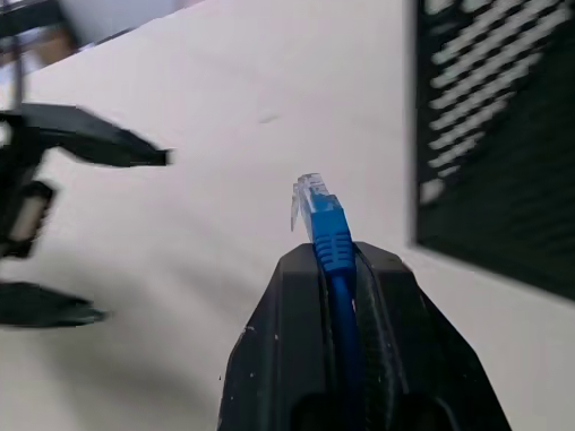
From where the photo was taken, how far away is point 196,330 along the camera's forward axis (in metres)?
0.247

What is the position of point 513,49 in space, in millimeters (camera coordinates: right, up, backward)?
(85, 62, -166)

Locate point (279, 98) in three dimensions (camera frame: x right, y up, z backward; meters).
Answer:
(-0.008, 0.110, -0.423)

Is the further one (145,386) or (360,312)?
(145,386)

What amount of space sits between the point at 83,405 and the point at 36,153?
0.128m

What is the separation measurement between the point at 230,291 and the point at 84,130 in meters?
0.127

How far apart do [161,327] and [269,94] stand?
263 millimetres

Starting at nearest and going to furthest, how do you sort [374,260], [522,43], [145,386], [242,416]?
[242,416] < [374,260] < [522,43] < [145,386]

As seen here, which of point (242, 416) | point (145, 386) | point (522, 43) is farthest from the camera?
point (145, 386)

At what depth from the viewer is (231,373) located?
2.61 inches

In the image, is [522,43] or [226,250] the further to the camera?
[226,250]

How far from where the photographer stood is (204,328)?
247mm

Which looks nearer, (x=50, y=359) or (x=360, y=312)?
(x=360, y=312)

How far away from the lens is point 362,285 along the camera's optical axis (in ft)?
0.260

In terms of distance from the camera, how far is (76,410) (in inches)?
8.81

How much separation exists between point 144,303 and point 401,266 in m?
0.220

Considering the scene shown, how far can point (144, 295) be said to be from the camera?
27.1 centimetres

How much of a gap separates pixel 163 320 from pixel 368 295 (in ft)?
0.669

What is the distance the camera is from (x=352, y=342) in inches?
3.07

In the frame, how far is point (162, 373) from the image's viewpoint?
0.231 meters

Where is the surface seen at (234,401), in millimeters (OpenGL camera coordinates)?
(-7, -26, -62)

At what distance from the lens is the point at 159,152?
0.173 meters
